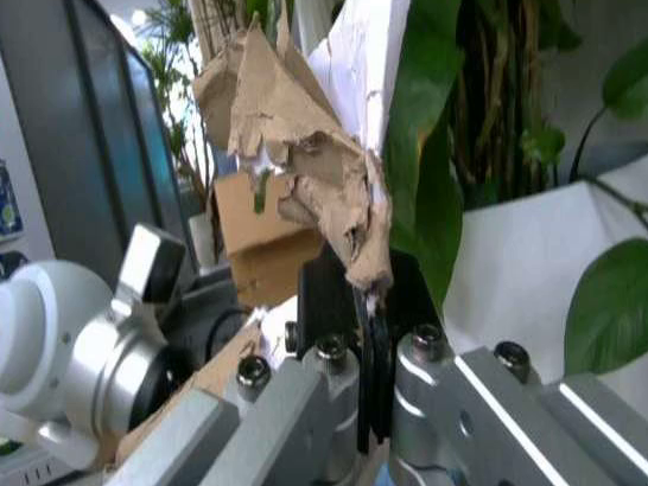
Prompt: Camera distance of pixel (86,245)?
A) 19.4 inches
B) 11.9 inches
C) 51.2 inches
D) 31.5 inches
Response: C

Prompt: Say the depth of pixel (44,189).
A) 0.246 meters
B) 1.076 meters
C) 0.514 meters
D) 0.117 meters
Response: B

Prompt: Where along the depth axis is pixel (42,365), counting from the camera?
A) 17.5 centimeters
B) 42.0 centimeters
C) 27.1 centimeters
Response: C

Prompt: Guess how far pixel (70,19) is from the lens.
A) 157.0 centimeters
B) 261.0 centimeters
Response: A

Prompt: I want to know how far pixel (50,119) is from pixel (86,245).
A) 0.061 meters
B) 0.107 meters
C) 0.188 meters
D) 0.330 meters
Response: D

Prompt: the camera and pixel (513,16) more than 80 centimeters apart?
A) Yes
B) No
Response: B

